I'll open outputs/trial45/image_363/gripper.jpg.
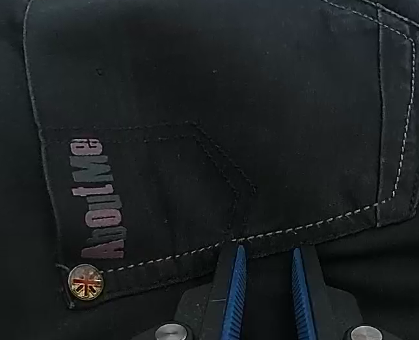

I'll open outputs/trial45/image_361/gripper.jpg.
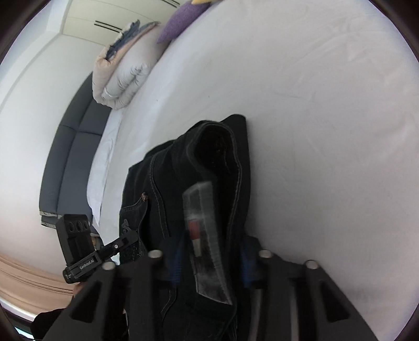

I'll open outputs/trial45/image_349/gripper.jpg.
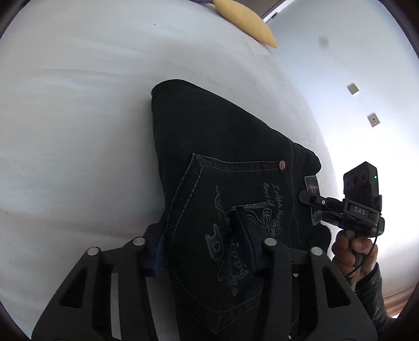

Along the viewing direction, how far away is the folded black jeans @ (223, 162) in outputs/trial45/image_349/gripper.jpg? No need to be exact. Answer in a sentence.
The estimated depth of the folded black jeans @ (223, 162) in outputs/trial45/image_349/gripper.jpg from the camera is 13 centimetres.

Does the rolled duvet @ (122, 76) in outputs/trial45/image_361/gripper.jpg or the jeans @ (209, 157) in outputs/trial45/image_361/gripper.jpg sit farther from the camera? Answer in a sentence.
From the camera's viewpoint, the farther of the rolled duvet @ (122, 76) in outputs/trial45/image_361/gripper.jpg and the jeans @ (209, 157) in outputs/trial45/image_361/gripper.jpg is the rolled duvet.

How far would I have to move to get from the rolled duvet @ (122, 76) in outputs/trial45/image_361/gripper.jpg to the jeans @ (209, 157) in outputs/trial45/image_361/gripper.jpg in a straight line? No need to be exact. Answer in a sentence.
Going straight from the rolled duvet @ (122, 76) in outputs/trial45/image_361/gripper.jpg to the jeans @ (209, 157) in outputs/trial45/image_361/gripper.jpg covers 106 centimetres.

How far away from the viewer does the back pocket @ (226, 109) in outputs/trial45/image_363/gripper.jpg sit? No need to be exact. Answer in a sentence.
The camera sees the back pocket @ (226, 109) in outputs/trial45/image_363/gripper.jpg at a depth of 13 centimetres.

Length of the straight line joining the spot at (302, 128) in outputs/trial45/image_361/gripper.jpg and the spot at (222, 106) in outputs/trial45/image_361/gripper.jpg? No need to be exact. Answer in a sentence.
The distance of the spot at (302, 128) in outputs/trial45/image_361/gripper.jpg from the spot at (222, 106) in outputs/trial45/image_361/gripper.jpg is about 10 centimetres.

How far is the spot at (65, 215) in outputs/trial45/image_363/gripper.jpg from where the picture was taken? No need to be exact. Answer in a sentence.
From where the picture was taken, the spot at (65, 215) in outputs/trial45/image_363/gripper.jpg is about 11 centimetres away.

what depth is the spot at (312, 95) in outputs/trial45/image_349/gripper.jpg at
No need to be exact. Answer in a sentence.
The estimated depth of the spot at (312, 95) in outputs/trial45/image_349/gripper.jpg from the camera is 133 centimetres.

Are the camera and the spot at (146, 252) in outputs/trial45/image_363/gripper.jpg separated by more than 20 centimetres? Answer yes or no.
no

